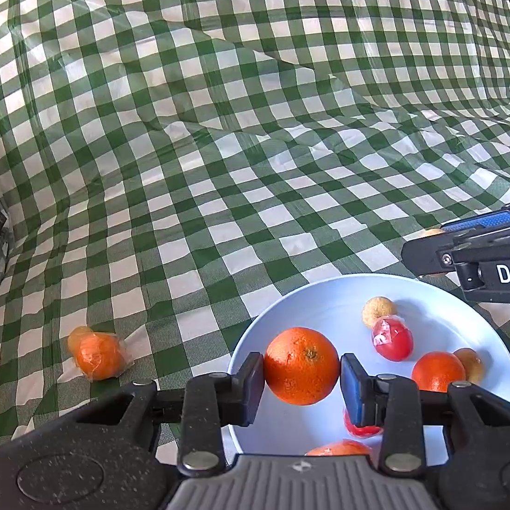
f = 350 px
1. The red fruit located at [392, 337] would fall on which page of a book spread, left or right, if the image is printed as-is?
right
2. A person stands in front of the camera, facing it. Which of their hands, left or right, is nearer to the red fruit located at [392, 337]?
left
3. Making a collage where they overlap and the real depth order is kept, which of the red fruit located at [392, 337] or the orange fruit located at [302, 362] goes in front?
the orange fruit
